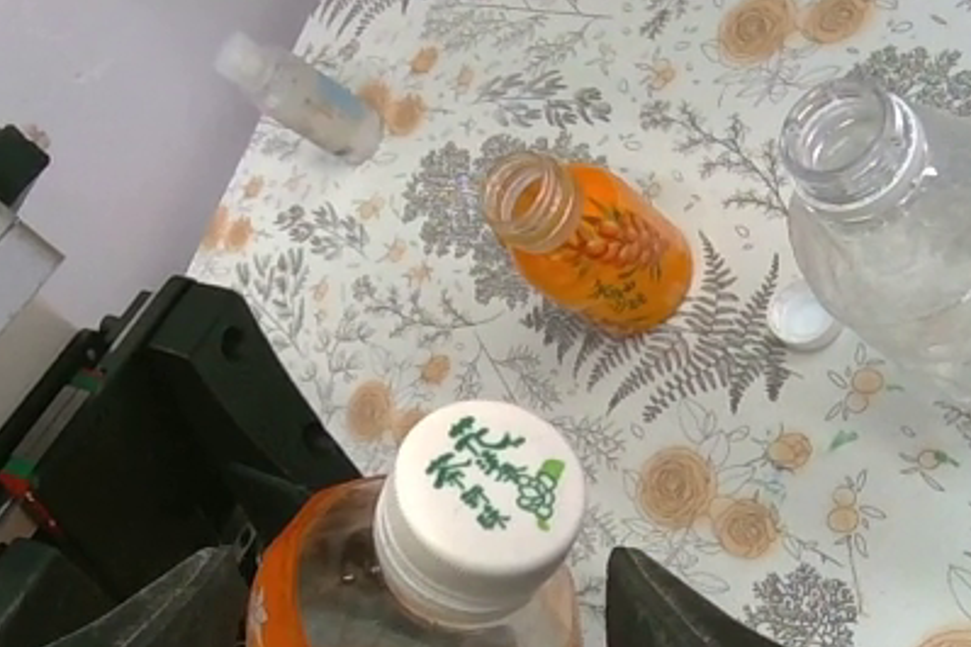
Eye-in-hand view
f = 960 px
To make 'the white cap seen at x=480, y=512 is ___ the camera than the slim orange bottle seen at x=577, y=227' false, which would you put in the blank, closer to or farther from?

farther from

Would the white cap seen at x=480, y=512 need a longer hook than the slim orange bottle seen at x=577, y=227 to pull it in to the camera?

no

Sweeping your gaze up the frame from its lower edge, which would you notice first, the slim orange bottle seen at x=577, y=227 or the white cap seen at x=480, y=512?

the white cap

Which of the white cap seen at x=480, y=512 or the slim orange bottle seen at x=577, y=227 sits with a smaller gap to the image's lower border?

the white cap

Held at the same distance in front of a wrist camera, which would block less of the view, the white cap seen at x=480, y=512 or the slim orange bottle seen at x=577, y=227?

the white cap

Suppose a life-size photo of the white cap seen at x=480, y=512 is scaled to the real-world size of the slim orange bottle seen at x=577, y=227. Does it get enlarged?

yes

